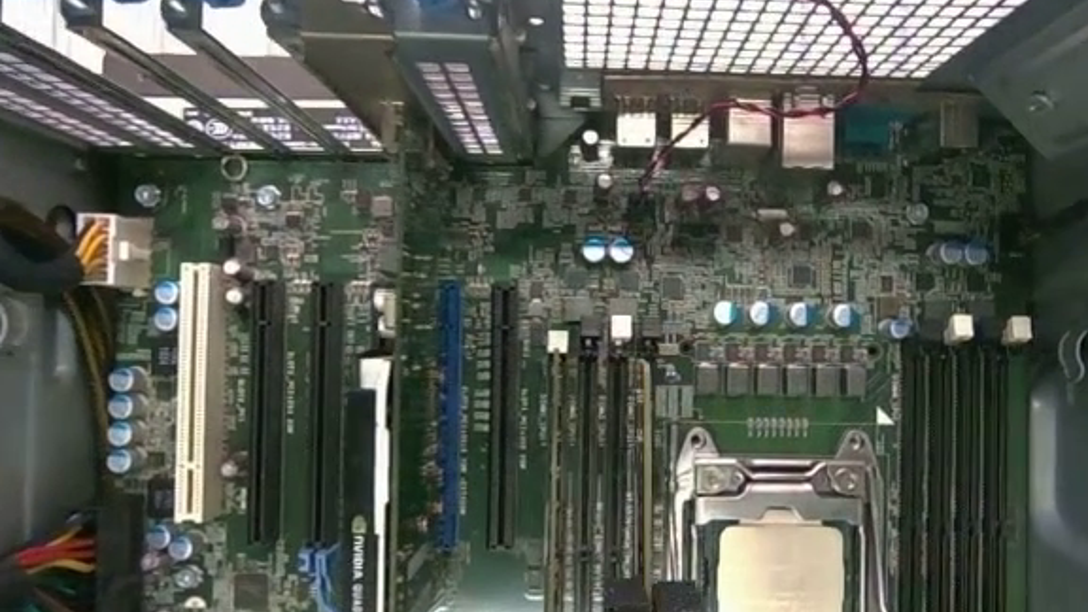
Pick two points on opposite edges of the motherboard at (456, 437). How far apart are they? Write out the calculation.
Real size ≈ 31.6 cm
Edges: (108, 463), (1022, 397)
Size in pixels = sqrt((1022 - 108)^2 + (463 - 397)^2) = 916 px
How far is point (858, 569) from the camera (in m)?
0.257
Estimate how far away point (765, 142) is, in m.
0.238
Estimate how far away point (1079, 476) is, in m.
0.246
